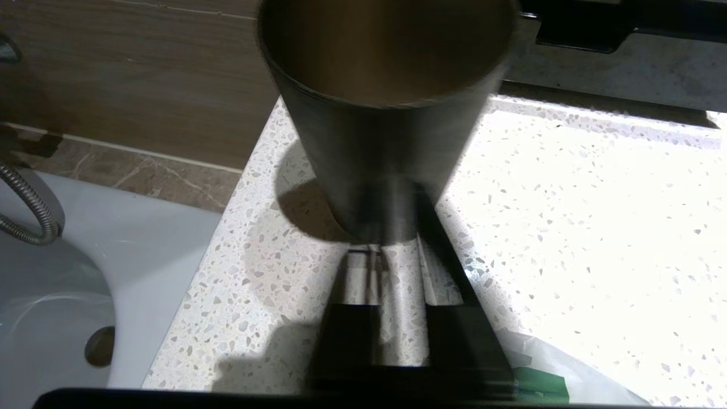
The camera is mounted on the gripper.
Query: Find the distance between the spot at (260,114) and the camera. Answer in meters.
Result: 0.414 meters, roughly.
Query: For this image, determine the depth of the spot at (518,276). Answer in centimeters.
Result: Roughly 18.5 centimeters from the viewpoint.
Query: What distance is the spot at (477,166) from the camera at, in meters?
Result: Somewhere near 0.215 meters.
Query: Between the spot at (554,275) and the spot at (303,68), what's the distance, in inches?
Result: 6.1 inches or so.
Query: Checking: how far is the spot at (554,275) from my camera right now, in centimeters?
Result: Roughly 18.4 centimeters from the viewpoint.
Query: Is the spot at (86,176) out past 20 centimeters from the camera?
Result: yes
